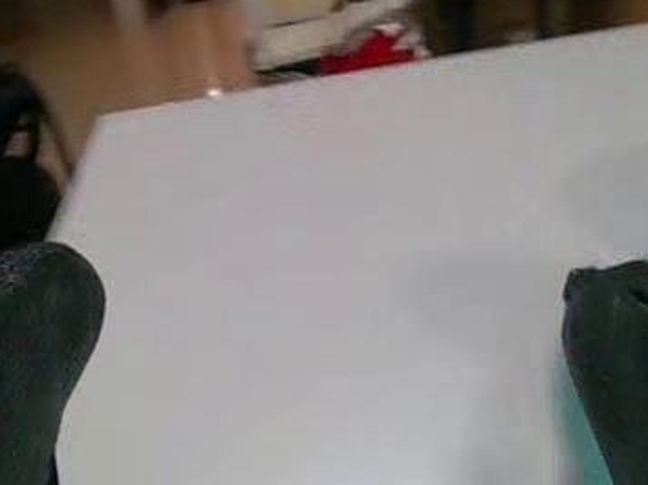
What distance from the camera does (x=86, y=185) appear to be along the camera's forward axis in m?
0.552

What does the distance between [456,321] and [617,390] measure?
0.271 m

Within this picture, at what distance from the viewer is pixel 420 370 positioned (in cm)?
33.4

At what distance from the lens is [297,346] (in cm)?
36.0

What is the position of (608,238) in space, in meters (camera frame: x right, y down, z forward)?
(0.148, -0.002, 0.404)

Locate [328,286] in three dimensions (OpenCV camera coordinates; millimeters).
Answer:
(2, 23, 398)

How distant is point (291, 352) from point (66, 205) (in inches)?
9.92

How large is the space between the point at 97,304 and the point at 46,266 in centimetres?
1.7

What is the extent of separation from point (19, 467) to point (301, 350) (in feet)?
0.939

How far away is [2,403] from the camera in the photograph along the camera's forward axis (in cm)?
7.0

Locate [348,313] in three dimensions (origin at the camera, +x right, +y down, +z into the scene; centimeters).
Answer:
(1.2, 3.5, 37.6)

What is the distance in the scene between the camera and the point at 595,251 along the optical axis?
0.395m

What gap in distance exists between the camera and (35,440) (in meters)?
0.078

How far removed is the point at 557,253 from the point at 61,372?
34.7cm

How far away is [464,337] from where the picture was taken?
350mm

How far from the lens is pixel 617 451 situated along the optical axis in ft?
0.296

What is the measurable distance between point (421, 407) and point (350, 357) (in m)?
0.046

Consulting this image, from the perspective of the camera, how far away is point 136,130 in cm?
63.8
